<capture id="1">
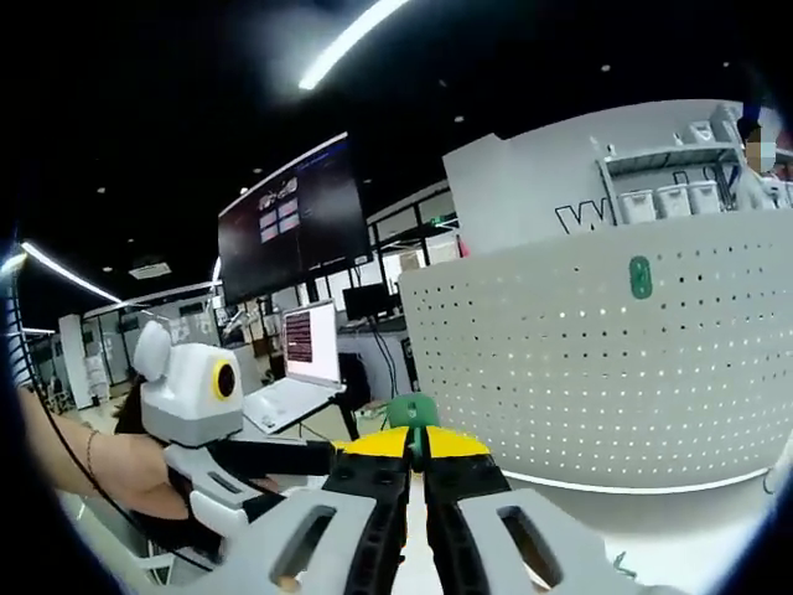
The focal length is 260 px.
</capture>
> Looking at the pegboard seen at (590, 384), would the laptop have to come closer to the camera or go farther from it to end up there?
Closer
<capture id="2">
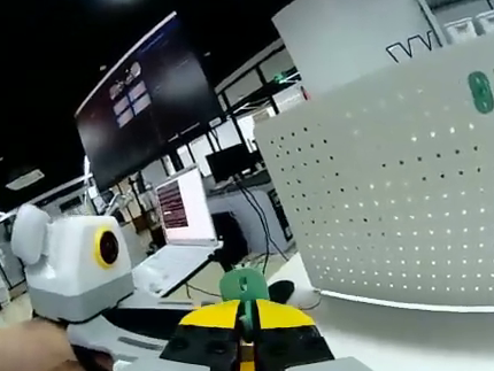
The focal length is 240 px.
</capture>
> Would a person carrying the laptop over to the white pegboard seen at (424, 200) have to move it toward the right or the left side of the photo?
Right
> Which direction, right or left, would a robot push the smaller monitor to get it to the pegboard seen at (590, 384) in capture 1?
Right
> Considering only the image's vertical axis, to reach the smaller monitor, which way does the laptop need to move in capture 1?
Up
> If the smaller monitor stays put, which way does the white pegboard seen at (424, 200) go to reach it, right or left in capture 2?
Left
